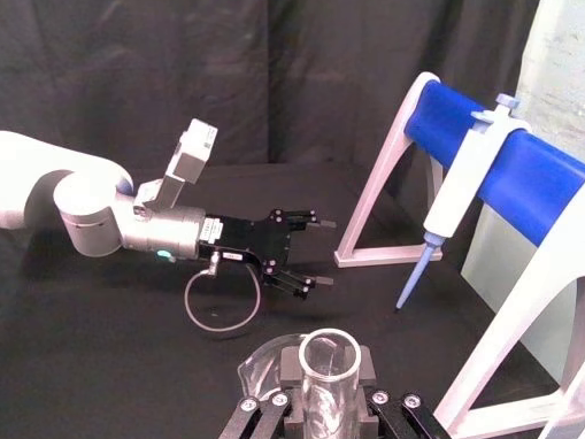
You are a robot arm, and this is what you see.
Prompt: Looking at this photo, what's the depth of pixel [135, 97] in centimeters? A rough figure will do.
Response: 81 centimetres

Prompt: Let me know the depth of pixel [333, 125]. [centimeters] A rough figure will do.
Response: 94 centimetres

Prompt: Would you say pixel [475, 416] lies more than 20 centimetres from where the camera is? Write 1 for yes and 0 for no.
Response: 1

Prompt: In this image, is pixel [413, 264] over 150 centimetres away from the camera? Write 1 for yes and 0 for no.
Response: 0

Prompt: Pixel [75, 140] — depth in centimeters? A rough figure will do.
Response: 84 centimetres

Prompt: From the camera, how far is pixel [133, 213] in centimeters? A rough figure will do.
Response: 46 centimetres

